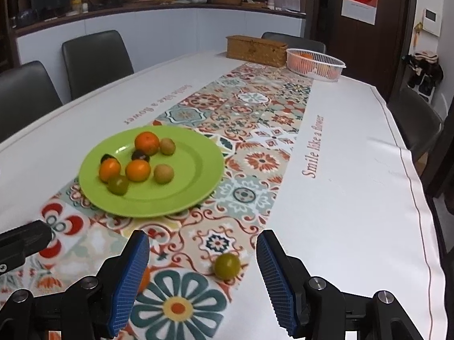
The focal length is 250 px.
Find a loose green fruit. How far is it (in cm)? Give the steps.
Position in the image: (226, 265)
Edges: (214, 260), (239, 273)
Size in pixels = sqrt((239 - 214)^2 + (273 - 260)^2) = 28 px
Real size ≈ 2.8 cm
Distance from the camera = focal length * real size / size in pixels = 250 * 2.8 / 28 = 25.0 cm
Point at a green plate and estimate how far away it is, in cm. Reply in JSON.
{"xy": [191, 169], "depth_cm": 37.4}
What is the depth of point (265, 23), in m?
1.67
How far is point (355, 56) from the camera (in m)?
1.81
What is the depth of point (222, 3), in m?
1.79
